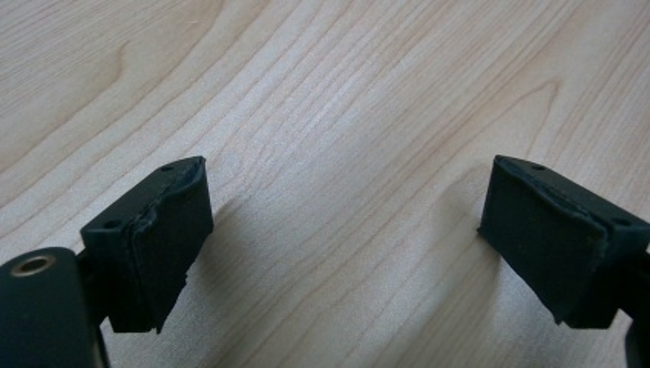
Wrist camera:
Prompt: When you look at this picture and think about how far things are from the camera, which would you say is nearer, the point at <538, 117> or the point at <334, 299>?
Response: the point at <334, 299>

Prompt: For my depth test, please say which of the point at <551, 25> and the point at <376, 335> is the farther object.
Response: the point at <551, 25>

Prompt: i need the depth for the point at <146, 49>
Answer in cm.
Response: around 13.0 cm

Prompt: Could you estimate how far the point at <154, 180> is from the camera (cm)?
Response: around 7.9 cm

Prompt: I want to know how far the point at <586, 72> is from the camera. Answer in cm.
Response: around 12.8 cm

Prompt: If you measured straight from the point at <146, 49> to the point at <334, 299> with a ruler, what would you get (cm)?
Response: around 11.8 cm

